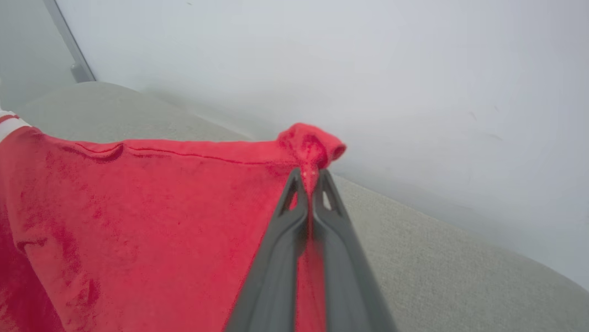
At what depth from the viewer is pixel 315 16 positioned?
465 mm

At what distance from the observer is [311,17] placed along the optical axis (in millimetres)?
468

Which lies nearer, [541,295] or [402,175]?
[541,295]

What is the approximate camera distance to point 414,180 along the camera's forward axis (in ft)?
1.880

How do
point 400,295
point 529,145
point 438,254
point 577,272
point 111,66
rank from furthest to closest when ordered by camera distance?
point 111,66, point 577,272, point 529,145, point 438,254, point 400,295

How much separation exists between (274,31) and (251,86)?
0.152 meters

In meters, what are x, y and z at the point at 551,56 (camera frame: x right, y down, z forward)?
(0.348, -0.148, 0.333)

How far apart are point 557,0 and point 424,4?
159 mm

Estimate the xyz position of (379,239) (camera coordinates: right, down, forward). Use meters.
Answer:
(0.119, 0.103, 0.373)

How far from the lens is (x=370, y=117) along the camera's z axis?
0.533 meters

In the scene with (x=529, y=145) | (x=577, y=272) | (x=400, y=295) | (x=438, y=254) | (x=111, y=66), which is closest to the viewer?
(x=400, y=295)

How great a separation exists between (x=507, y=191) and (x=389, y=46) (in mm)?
350

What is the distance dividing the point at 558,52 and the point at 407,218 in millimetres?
304

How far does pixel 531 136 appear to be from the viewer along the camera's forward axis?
1.332ft

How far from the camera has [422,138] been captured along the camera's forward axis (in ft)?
1.653

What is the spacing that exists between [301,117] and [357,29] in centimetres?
23.3

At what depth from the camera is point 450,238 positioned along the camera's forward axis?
0.384 metres

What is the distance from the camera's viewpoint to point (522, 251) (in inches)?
21.13

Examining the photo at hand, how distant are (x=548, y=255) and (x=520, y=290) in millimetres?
289

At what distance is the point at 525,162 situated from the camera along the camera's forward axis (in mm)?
435

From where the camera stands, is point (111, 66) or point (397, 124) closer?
point (397, 124)

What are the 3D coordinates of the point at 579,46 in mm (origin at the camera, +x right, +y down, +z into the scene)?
(368, -154, 311)

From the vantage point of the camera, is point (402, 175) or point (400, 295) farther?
point (402, 175)
